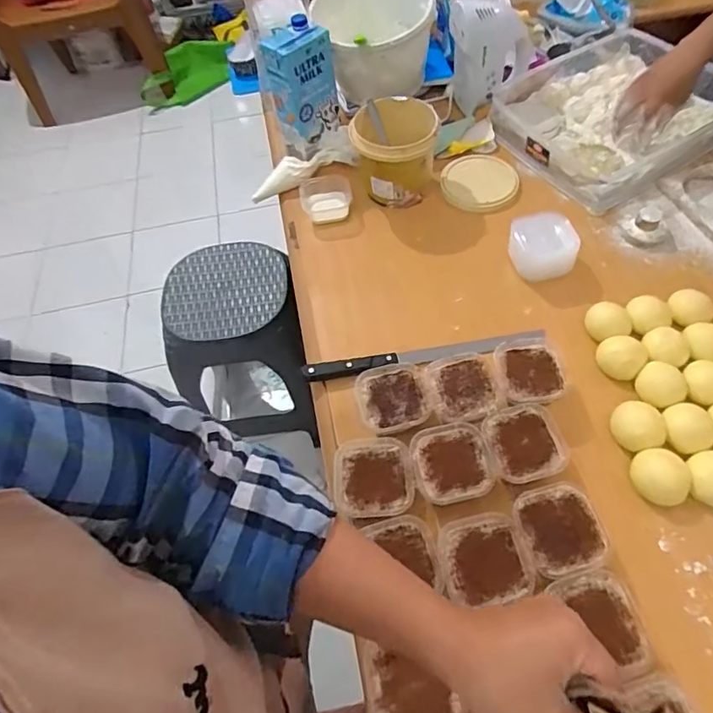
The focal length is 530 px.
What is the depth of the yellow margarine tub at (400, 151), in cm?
81.6
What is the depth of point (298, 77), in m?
0.83
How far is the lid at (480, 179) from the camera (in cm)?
85.5
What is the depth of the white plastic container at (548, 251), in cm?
73.3
